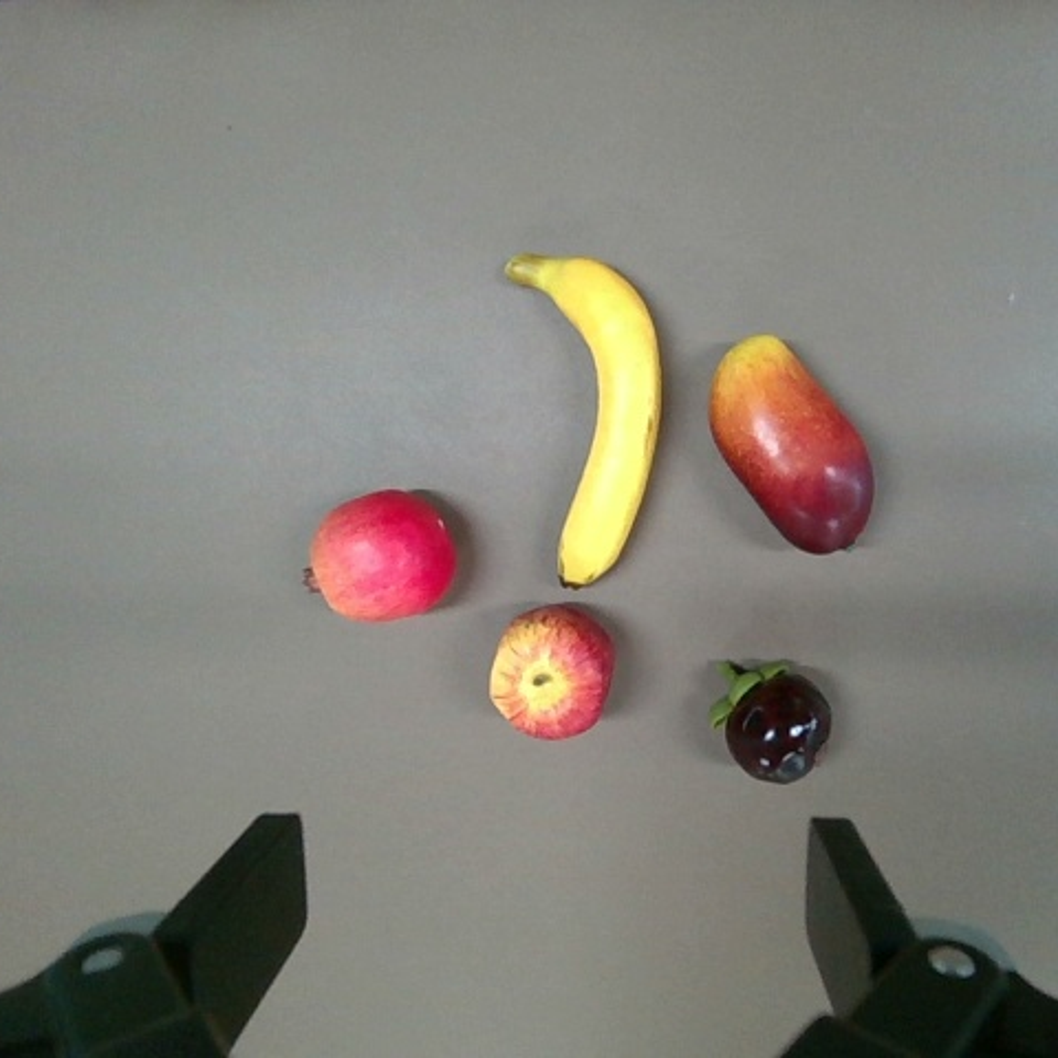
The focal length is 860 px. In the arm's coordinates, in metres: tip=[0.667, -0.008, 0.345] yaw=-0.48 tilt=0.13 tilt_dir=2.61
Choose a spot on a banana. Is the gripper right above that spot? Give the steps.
Banana: at (613, 406)
Going straight down, the gripper lands at: (668, 594)
Gap right in the image ≈ -0.026 m
Gap up in the image ≈ 0.108 m
Image right, in the arm's axes = (cos(yaw), sin(yaw)) = (cos(-0.48), sin(-0.48)) = (0.887, -0.462)
Image up, in the arm's axes = (-sin(yaw), cos(yaw)) = (0.462, 0.887)
Move = gap right · image right + gap up · image up = -0.026 · (0.887, -0.462) + 0.108 · (0.462, 0.887) = (0.027, 0.108) m
Target = tip + move = (0.667, -0.008) + (0.027, 0.108) = (0.694, 0.100) m
Distance to move = √(0.027² + 0.108²) = 0.111 m
Lined up (within 0.02 m)? 0.111 ≥ 0.02, so no
